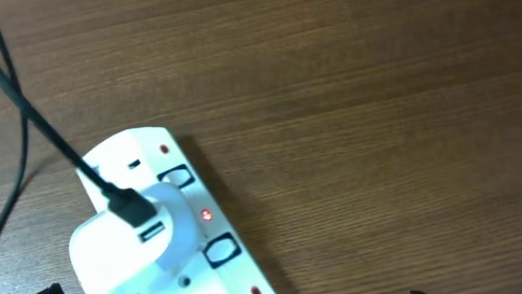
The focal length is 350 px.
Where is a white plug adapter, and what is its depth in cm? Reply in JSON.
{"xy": [128, 260], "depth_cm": 17.3}
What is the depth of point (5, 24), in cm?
32.0
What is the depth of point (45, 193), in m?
0.26
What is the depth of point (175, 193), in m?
0.18
